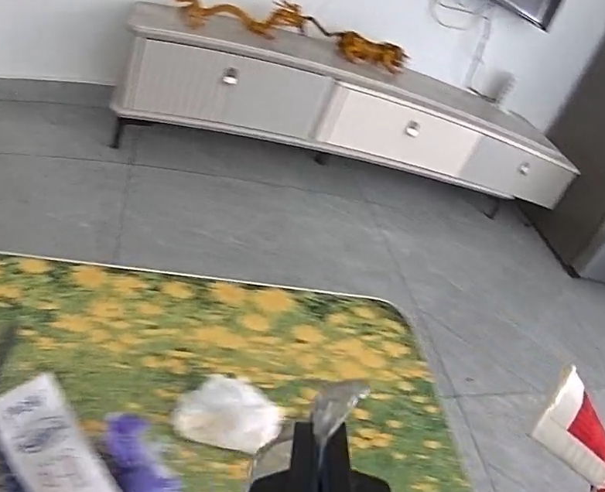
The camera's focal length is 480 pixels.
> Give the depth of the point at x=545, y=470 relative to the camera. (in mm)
978
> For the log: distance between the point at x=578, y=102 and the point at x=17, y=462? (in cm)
233.9
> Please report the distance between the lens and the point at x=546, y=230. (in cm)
199.3
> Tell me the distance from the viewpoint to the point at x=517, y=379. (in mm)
1211
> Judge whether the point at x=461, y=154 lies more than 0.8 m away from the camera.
Yes
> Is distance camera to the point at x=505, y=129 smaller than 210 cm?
Yes
